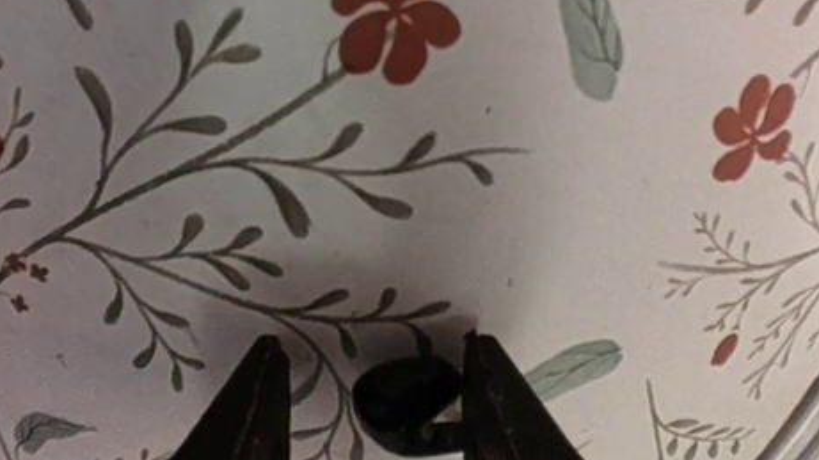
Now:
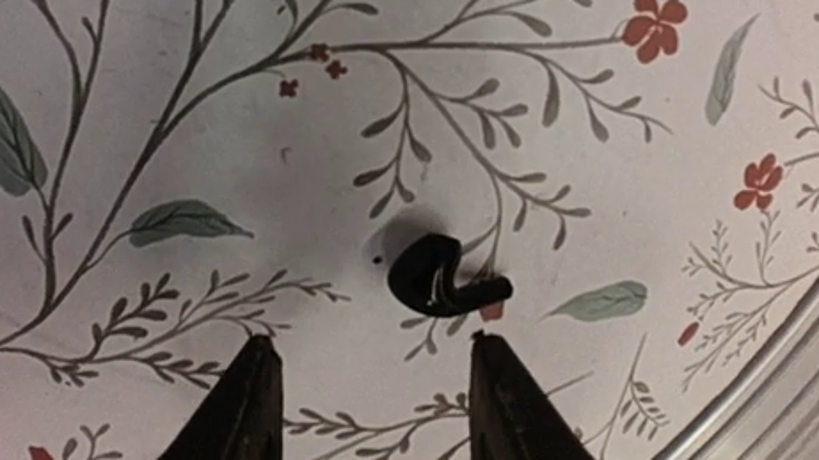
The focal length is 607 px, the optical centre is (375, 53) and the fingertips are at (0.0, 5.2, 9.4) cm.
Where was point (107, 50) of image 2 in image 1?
out of view
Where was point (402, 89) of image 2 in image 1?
[106, 268]
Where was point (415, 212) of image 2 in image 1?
[217, 375]
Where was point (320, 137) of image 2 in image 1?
[76, 336]
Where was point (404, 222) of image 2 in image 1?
[216, 387]
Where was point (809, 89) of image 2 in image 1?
out of view
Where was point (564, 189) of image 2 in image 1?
[385, 294]
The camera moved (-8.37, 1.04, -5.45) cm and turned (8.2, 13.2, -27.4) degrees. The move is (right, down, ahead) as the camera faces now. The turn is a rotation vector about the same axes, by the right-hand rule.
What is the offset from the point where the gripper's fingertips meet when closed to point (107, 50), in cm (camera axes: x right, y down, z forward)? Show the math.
In image 1: out of view, so can't triangulate
Depth: about 11.6 cm
Right of the camera: about -5.5 cm
Down from the camera: about -0.1 cm
From the fingertips = (right, down, depth) - fingertips = (-5.5, -0.1, 11.6) - (0.0, 5.2, 9.4) = (-5.5, -5.3, 2.2) cm
Between the fingers? no
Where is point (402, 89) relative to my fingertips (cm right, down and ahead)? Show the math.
In image 1: (106, 268)
Lens distortion: significant, but it mostly cancels in the depth
Corrected for the turn = (106, 268) rotated by (-8.2, -13.2, 27.4) degrees = (-214, 191)
Disparity in x = -214 - 402 = -616 px
Pixels from centre = -214 - 375 = -589 px
Depth = (focal length * move right - pixels from centre * move ahead) / disparity = (607 * (-8.37) - (-589) * (-5.45)) / (-616) = (-5080.59 - 3210.05) / (-616) = -8290.64 / (-616) = 13.5 cm
Right of the camera = (x - centre x) * depth / focal length = (402 - 375) * 13.5 / 607 = 0.6 cm
Down from the camera = (y - centre y) * depth / focal length = (89 - 53) * 13.5 / 607 = 0.8 cm
From the fingertips = (right, down, depth) - fingertips = (0.6, 0.8, 13.5) - (0.0, 5.2, 9.4) = (0.6, -4.4, 4.1) cm
Between the fingers? no
